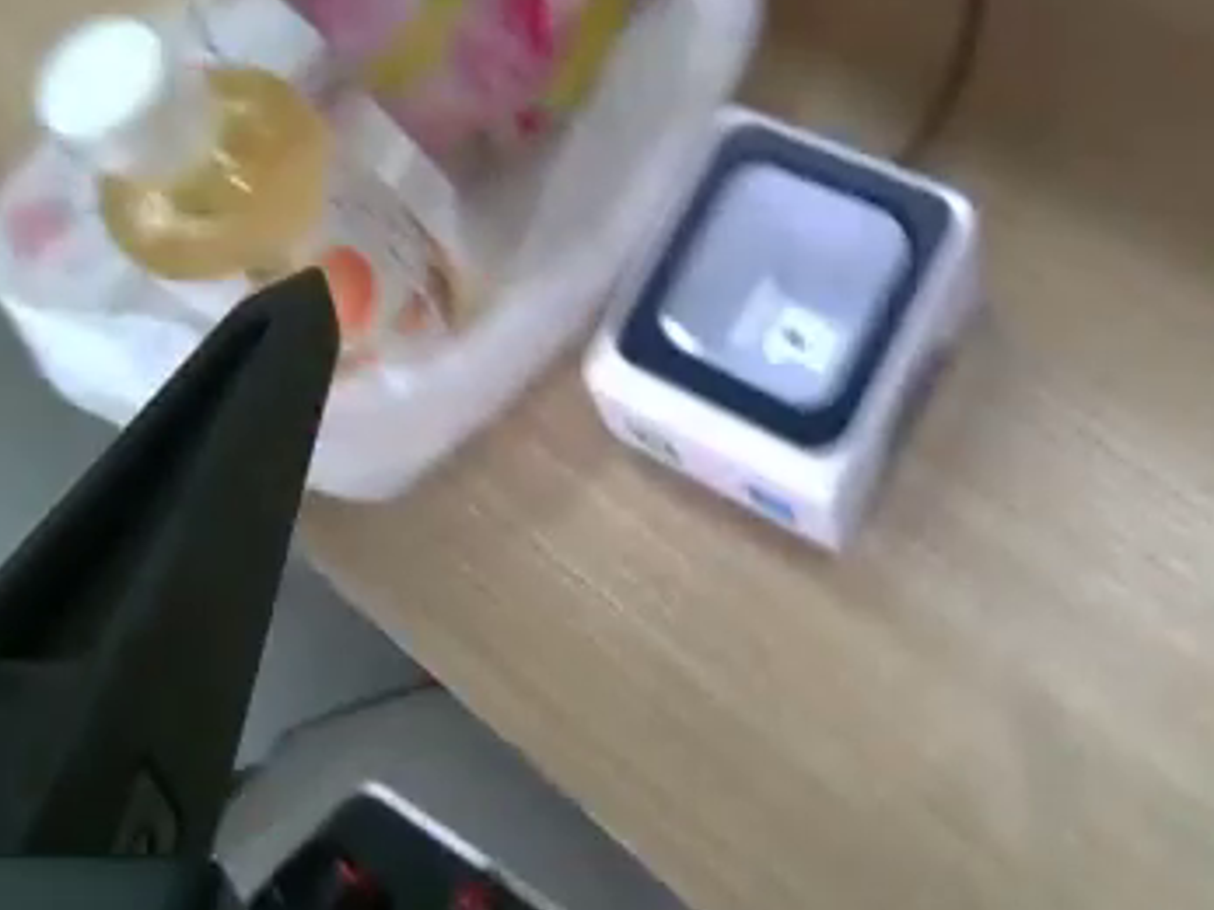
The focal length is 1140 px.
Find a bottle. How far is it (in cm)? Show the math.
Location: (197, 138)
Opposite edges: (40, 106), (317, 214)
Size in the image = √((317 − 40)² + (214 − 106)²) = 297 px
True size ≈ 7.9 cm
Distance = focal length × true size ÷ size in the image = 1140 × 7.9 ÷ 297 = 30.3 cm
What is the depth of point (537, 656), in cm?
40.5
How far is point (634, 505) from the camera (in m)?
0.419
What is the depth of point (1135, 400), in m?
0.405
